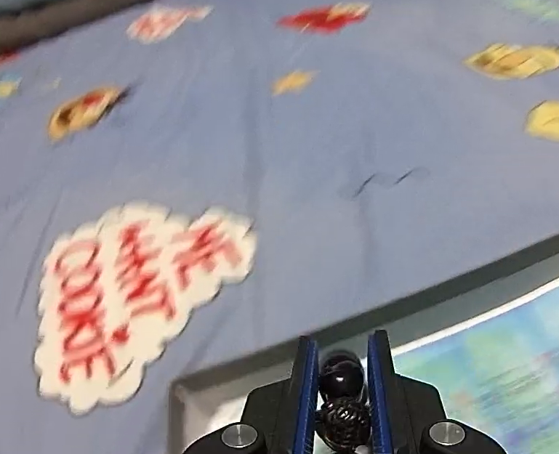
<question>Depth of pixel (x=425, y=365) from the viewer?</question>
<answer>19.0 cm</answer>
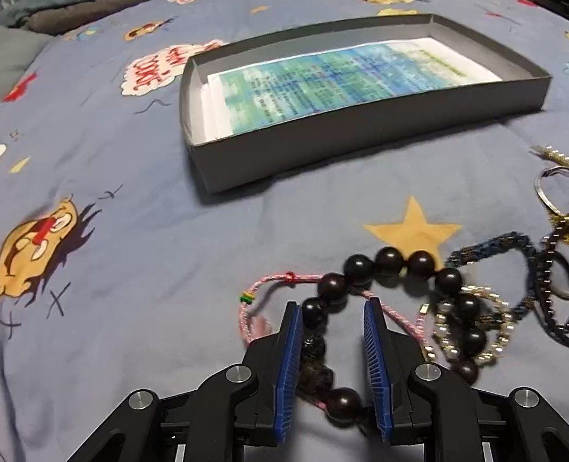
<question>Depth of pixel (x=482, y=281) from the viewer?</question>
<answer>14.1 cm</answer>
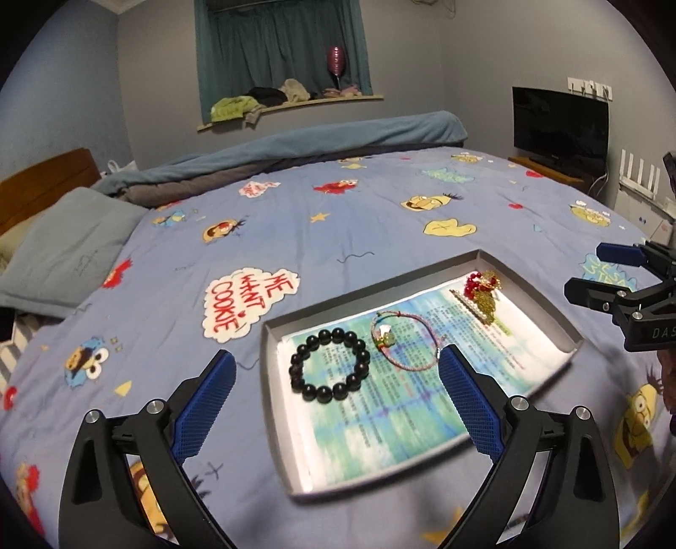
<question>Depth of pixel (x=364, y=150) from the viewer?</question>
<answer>103.7 cm</answer>
